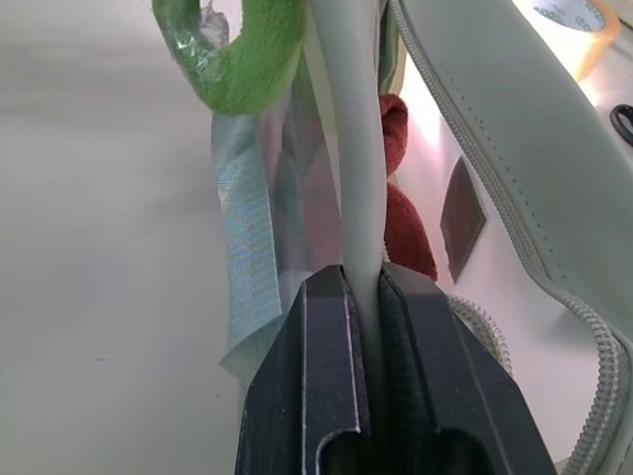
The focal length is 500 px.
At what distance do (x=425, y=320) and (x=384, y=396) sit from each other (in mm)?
13

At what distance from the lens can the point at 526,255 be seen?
103 millimetres

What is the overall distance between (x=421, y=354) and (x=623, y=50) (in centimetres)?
53.2

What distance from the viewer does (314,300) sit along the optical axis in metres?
0.073

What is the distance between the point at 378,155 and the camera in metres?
0.089

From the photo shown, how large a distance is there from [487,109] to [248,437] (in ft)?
0.290

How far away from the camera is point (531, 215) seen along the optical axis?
105mm

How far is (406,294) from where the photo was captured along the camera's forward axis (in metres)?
0.074

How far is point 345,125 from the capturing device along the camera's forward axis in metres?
0.090

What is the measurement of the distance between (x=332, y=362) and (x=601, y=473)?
52 millimetres

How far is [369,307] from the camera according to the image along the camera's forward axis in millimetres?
81

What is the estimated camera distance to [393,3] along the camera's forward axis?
12.1 cm

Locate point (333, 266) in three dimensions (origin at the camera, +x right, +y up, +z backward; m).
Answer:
(0.003, -0.005, -0.084)

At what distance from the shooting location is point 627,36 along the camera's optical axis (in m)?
0.488

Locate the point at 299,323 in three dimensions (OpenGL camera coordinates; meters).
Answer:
(-0.002, -0.012, -0.070)

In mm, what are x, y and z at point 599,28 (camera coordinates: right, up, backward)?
(232, 172, -418)
